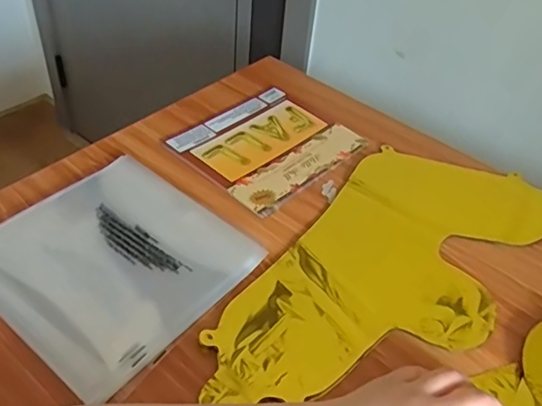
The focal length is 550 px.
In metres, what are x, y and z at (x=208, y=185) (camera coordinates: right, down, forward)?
(-0.068, -0.019, 0.593)

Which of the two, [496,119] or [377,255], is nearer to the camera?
[377,255]

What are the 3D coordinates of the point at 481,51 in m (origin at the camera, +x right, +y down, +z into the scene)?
(0.336, -0.242, 0.877)

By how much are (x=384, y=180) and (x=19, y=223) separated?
38.6cm

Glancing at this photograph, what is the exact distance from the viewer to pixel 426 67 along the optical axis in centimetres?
92.2

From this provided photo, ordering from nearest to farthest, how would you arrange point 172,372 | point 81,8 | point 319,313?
point 172,372 → point 319,313 → point 81,8

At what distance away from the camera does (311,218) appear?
578 mm

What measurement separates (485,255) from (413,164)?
0.142 meters

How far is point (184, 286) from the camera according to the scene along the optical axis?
499 millimetres

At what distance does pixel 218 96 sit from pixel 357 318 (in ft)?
1.283

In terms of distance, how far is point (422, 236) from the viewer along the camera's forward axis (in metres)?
0.568

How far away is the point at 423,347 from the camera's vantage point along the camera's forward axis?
47.6cm

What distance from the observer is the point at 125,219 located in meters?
0.551

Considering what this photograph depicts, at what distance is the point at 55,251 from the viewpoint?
1.698 feet

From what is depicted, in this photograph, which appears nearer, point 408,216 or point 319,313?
point 319,313

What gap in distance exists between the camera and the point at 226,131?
67.2cm

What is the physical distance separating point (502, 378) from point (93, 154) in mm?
472

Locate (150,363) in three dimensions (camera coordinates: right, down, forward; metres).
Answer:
(-0.097, 0.129, 0.440)

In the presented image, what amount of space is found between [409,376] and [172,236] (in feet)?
0.840

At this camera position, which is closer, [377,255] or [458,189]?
[377,255]

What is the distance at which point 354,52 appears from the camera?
96.4 centimetres

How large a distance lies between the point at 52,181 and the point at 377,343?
1.231 ft

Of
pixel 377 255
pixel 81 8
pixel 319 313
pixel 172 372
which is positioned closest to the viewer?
pixel 172 372
